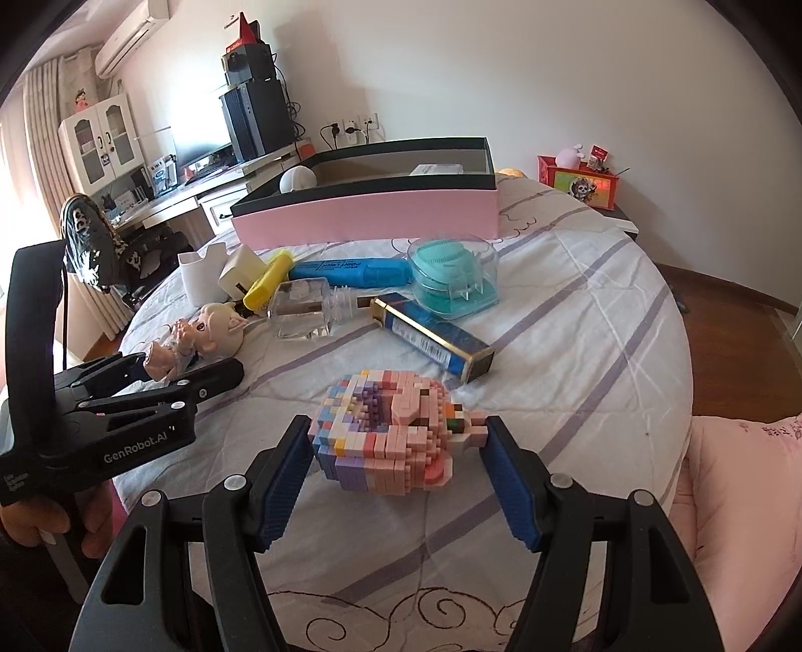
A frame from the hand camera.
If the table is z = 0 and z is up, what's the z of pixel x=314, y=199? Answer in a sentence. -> It's 45 millimeters up.
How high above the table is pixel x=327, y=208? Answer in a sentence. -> It's 33 millimeters up.
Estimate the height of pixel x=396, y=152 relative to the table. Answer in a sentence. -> It's 40 millimeters up.
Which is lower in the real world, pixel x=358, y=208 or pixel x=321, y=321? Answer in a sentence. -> It's pixel x=321, y=321.
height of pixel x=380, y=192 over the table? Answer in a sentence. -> It's 43 millimeters up.
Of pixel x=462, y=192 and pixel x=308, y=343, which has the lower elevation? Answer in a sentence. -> It's pixel x=308, y=343.
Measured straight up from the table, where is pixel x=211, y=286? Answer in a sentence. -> Its height is 17 millimeters.
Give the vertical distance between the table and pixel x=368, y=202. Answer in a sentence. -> Its height is 35 millimeters.
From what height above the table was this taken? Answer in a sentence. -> It's 123 millimeters up.
